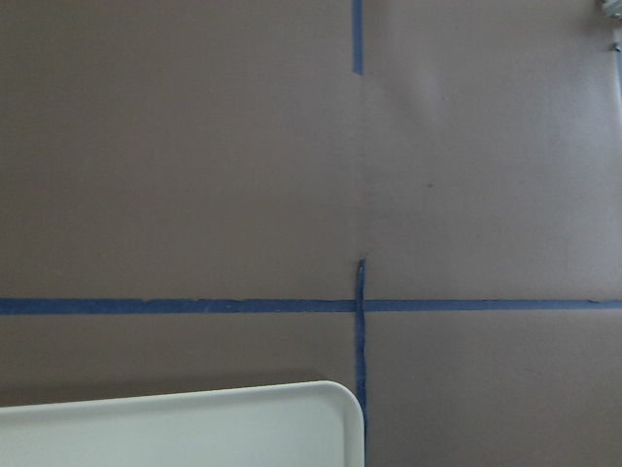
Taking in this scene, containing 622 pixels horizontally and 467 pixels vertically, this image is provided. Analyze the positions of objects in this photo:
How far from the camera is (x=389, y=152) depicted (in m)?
0.408

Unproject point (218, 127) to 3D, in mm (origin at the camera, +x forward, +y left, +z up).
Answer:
(344, 71, 82)

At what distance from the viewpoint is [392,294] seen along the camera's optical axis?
15.17 inches

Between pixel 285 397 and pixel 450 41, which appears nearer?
pixel 285 397

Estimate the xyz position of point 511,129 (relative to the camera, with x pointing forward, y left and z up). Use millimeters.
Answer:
(480, -213, 113)

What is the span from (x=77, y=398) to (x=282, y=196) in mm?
196

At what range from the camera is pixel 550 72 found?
52.3 cm

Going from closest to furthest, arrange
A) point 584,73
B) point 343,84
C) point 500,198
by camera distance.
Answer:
point 343,84 < point 500,198 < point 584,73

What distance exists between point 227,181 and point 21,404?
19.3 centimetres

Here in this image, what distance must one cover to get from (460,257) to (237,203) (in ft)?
0.709

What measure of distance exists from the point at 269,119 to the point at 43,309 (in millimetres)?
210

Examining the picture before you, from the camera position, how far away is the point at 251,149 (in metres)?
0.353

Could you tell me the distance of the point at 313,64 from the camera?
389 mm

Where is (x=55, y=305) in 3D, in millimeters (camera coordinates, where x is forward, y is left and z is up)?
(282, 159, -44)

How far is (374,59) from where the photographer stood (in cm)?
41.8

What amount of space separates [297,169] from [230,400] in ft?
0.596

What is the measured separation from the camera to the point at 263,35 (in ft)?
1.226

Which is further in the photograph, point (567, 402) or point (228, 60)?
point (567, 402)

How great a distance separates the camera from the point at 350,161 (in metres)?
0.389

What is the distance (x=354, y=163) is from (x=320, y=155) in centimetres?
3.3

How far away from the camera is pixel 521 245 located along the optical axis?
18.09 inches

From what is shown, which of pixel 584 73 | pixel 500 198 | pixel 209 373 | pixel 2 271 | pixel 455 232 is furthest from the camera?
pixel 584 73

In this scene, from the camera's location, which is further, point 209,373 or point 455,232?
point 455,232
